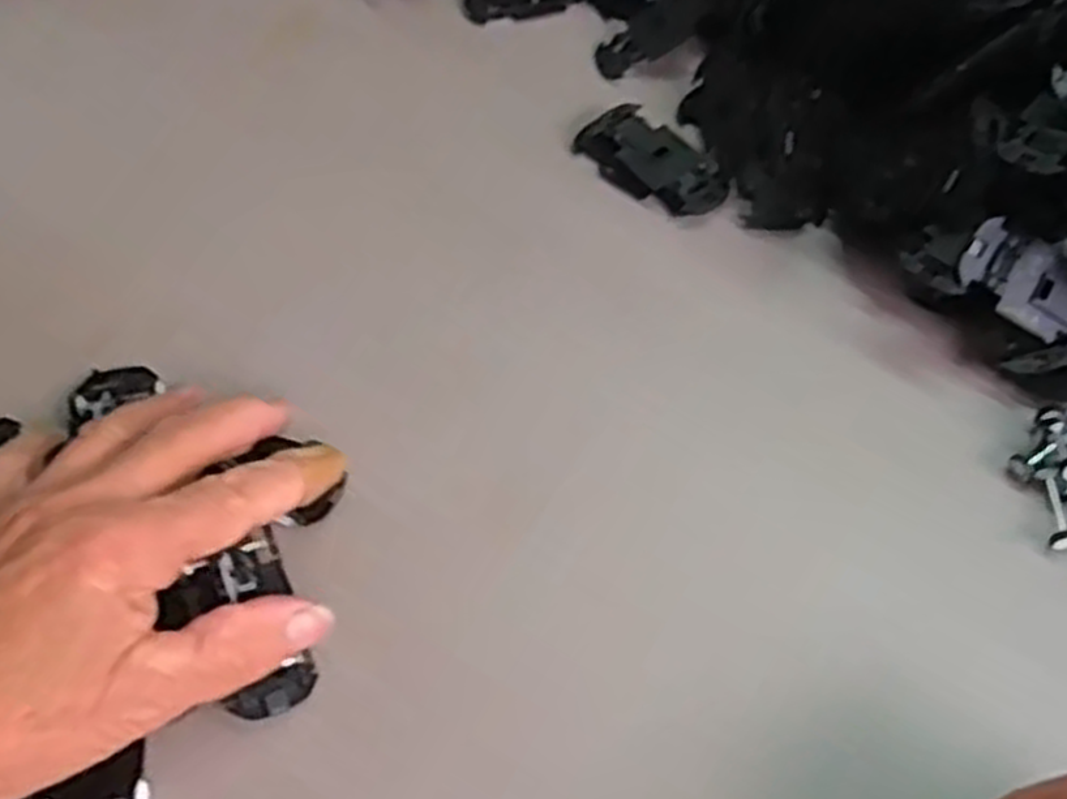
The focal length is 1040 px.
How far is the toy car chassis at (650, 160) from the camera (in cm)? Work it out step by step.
Endpoints: (593, 119), (716, 208)
Actual size ≈ 6.4 cm
Apparent size = √((716 - 593)² + (208 - 119)²) = 152 px
Distance from the camera = focal length × actual size / apparent size = 1040 × 6.4 / 152 = 43.8 cm
